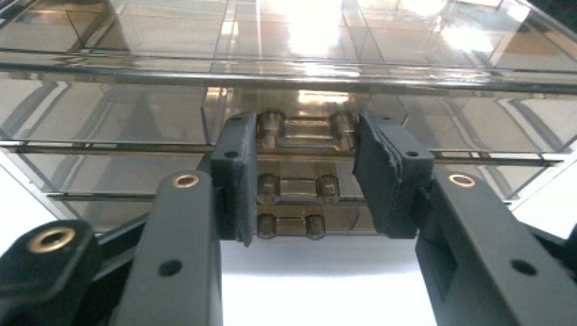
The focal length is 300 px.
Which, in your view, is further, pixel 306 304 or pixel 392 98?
pixel 306 304

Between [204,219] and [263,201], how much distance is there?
0.05 meters

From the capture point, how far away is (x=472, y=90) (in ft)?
0.33

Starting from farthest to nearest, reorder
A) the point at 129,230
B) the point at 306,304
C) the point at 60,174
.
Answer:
the point at 306,304
the point at 60,174
the point at 129,230

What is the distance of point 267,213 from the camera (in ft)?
0.48

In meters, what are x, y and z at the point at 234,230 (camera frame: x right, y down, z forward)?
(-0.015, 0.019, 0.084)

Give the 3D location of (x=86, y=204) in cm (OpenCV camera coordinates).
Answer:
(-9.1, 1.9, 13.2)

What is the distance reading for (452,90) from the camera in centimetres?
9.9

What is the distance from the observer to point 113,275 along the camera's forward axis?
0.209ft

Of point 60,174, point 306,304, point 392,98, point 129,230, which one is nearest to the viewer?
point 129,230

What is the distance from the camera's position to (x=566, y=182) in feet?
0.67

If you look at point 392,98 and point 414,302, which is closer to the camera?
point 392,98

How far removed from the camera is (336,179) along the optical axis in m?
0.12

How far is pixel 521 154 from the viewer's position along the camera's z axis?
123mm

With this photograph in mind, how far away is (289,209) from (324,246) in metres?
0.04

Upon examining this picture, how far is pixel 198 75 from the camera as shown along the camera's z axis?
0.286ft

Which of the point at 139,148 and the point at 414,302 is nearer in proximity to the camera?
the point at 139,148

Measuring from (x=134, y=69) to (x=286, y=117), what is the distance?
1.90 inches

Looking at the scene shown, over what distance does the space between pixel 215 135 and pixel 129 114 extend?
0.03 m

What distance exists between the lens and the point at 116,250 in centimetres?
7.2

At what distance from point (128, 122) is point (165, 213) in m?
0.05

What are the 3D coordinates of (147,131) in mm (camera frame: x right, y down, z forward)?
(-48, -11, 100)

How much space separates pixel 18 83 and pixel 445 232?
0.13m
